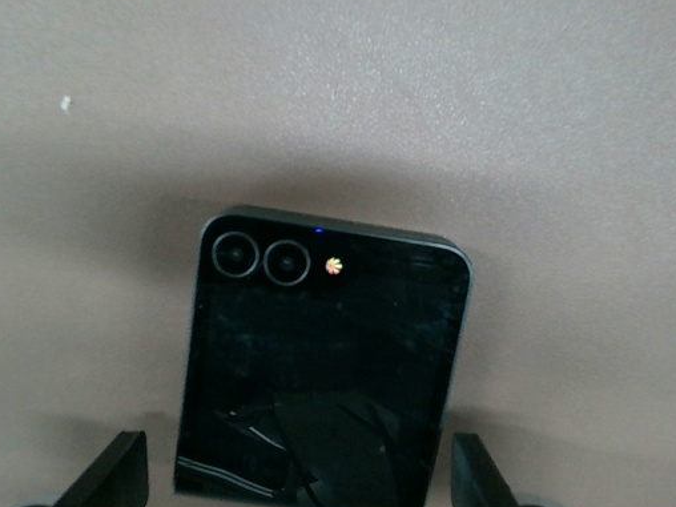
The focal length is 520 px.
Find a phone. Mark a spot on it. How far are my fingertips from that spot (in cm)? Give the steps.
Where the fingertips would meet: pixel (300, 444), depth: about 16.4 cm
Phone: pixel (326, 320), depth: about 13.5 cm
Ahead = object depth - fingertip depth = 13.5 - 16.4 = -2.9 cm
Right of the fingertips: about 0.9 cm
Down from the fingertips: about -4.4 cm
Straight-line distance = sqrt(ahead^2 + right^2 + down^2) = sqrt((-2.9)^2 + 0.9^2 + (-4.4)^2) = 5.3 cm
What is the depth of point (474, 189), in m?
0.14
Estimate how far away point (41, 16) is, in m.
0.13
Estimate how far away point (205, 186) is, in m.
0.14
